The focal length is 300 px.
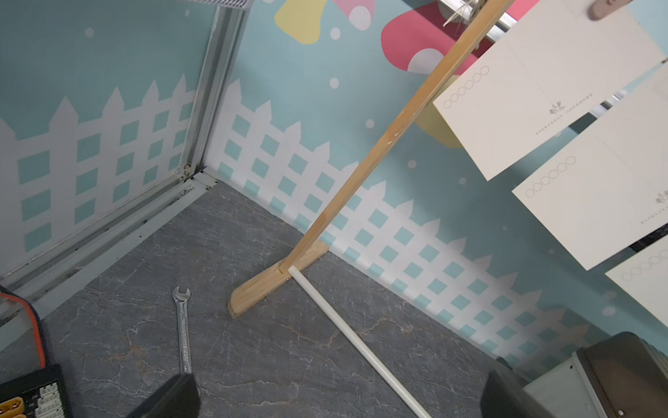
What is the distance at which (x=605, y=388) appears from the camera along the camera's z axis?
1.447 feet

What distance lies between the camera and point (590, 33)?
9.32 inches

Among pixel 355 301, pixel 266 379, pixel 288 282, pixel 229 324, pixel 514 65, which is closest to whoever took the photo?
pixel 514 65

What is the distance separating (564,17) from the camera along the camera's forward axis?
24.4 cm

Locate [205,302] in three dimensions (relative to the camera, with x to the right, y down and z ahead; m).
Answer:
(-0.163, 0.112, 0.379)

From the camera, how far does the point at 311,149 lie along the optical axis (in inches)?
21.10

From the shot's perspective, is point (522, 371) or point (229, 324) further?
point (522, 371)

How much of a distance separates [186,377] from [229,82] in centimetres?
50.5

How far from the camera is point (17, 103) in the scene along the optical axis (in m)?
0.258

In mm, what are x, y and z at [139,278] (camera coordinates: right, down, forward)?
(-233, 79, 360)

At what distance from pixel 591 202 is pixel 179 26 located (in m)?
0.487

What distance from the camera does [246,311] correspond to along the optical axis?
0.400 m

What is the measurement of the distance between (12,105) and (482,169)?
0.416 meters

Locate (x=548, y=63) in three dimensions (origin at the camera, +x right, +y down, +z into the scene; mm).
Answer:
(180, -113, 255)

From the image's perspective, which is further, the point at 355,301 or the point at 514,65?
the point at 355,301

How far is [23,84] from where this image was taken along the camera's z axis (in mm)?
255

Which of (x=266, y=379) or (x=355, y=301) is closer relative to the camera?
(x=266, y=379)

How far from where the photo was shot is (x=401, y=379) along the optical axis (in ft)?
1.476

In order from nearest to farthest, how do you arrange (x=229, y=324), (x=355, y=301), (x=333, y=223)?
(x=229, y=324) < (x=355, y=301) < (x=333, y=223)

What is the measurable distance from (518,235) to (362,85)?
1.198ft

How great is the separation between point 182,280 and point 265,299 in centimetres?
11.1

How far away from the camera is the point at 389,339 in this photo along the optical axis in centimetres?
49.5

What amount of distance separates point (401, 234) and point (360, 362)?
23.4 cm
